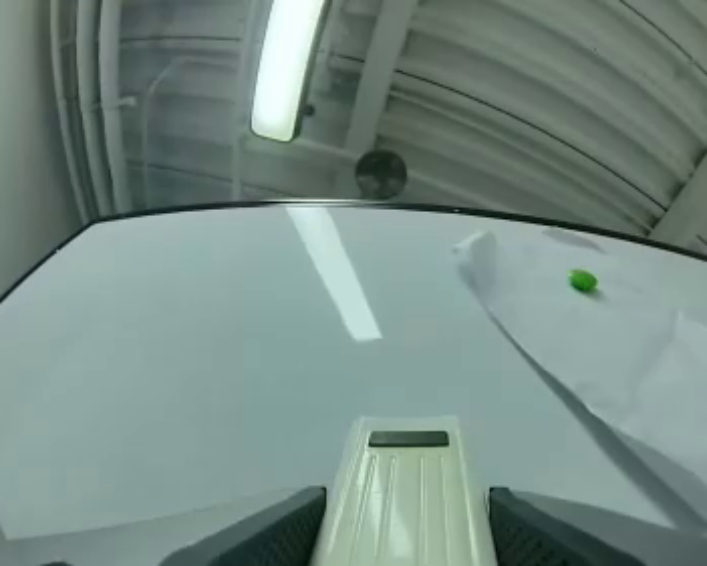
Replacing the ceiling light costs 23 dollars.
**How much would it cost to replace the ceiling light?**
23 dollars

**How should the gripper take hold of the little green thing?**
Pinch it gently from the sides

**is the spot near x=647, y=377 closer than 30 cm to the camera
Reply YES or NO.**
YES.

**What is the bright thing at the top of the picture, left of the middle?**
It is a long ceiling light that is switched on.

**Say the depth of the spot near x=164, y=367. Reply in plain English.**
I'd estimate 18.5 cm.

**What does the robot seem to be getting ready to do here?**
Pick up a small object

